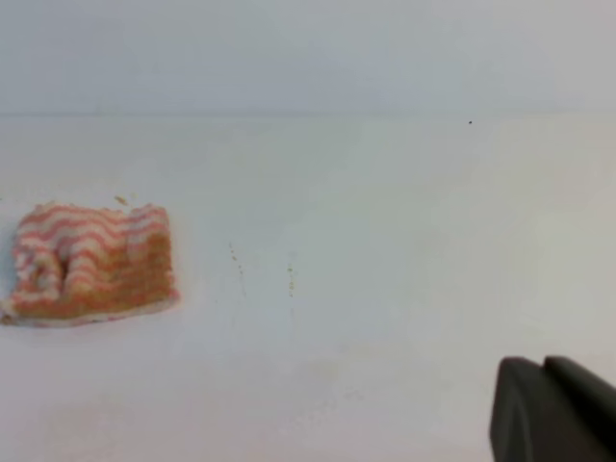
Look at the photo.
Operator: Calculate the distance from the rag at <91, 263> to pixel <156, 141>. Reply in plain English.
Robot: It's about 0.194 meters.
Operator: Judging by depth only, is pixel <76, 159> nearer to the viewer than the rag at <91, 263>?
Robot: no
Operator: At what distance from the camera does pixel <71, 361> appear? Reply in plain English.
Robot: Roughly 0.317 meters.
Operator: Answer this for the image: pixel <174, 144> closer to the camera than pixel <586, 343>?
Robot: no
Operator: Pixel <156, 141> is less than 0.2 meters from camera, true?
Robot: no
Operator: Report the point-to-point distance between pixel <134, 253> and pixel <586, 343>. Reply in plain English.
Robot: Just about 0.287 meters.
